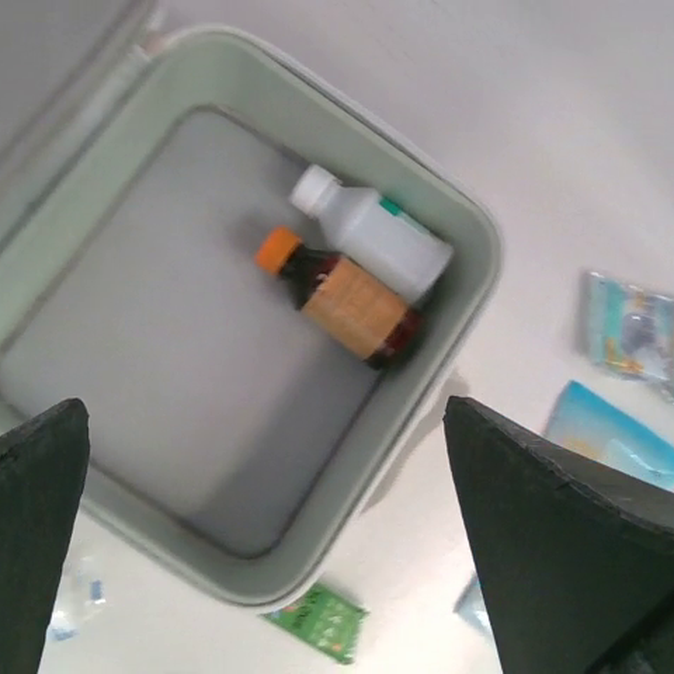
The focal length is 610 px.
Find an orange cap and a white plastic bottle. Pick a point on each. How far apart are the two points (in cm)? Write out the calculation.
Orange cap: pixel (281, 242), depth ≈ 35.9 cm
White plastic bottle: pixel (368, 228), depth ≈ 35.7 cm
Gap in the image plane ≈ 5.2 cm
Depth gap = 35.9 - 35.7 = 0.2 cm
Distance = √(gap in the image plane² + depth gap²) = √(5.2² + 0.2²) = 5.2 cm
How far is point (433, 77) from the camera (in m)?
0.431
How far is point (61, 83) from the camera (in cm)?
29.6
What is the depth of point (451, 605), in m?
0.382
